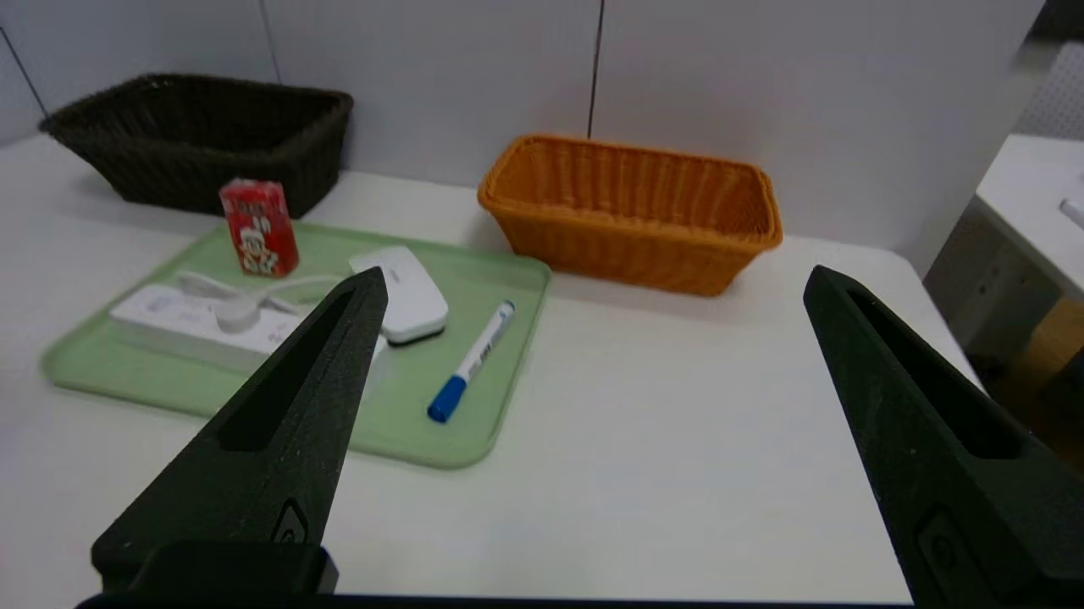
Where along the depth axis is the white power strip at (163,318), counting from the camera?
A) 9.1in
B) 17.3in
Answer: B
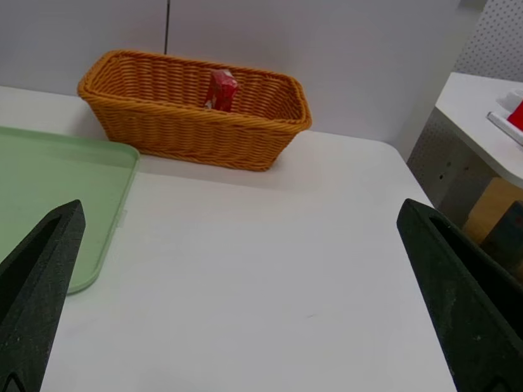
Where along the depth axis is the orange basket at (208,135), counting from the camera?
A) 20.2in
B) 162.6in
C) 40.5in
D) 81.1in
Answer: A
